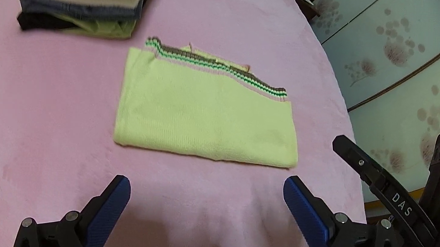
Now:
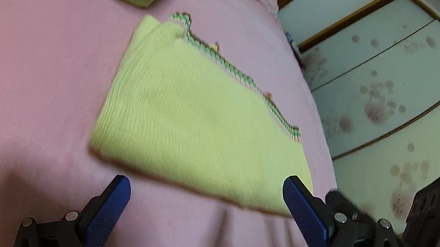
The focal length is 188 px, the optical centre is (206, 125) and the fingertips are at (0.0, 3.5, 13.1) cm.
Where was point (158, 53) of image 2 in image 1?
[139, 81]
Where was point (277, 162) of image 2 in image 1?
[259, 124]
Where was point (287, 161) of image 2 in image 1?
[271, 122]
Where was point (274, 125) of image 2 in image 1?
[253, 93]
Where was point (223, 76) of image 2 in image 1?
[191, 73]
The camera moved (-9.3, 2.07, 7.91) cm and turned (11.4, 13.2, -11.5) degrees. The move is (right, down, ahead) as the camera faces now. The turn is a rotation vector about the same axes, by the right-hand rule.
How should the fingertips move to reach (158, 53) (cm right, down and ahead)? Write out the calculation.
In image 1: (139, 81)
Lens distortion: small
Corrected for the turn = (139, 81) rotated by (-11.4, -13.2, 11.5) degrees = (96, 99)
Parallax in x = 96 − 158 = -62 px
Pixels from centre = 96 − 206 = -110 px
Depth = (focal length × move right − pixels from centre × move ahead) / parallax = (188 × (-9.3) − (-110) × 7.91) / (-62) = (-1748.4 − (-870.1)) / (-62) = -878.3 / (-62) = 14.2 cm
Right of the camera ≈ -3.9 cm
Down from the camera ≈ -5.9 cm
From the fingertips = (right, down, depth) − fingertips = (-3.9, -5.9, 14.2) − (0.0, 3.5, 13.1) = (-3.9, -9.4, 1.1) cm
Between the fingers? no
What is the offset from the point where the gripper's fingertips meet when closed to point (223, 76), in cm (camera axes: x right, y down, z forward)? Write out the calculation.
In image 1: (191, 73)
Lens distortion: small
Corrected for the turn = (191, 73) rotated by (-11.4, -13.2, 11.5) degrees = (155, 104)
Parallax in x = 155 − 223 = -68 px
Pixels from centre = 155 − 206 = -51 px
Depth = (focal length × move right − pixels from centre × move ahead) / parallax = (188 × (-9.3) − (-51) × 7.91) / (-68) = (-1748.4 − (-403.41)) / (-68) = -1344.99 / (-68) = 19.8 cm
Right of the camera ≈ 1.9 cm
Down from the camera ≈ -5.3 cm
From the fingertips = (right, down, depth) − fingertips = (1.9, -5.3, 19.8) − (0.0, 3.5, 13.1) = (1.9, -8.8, 6.7) cm
Between the fingers? no
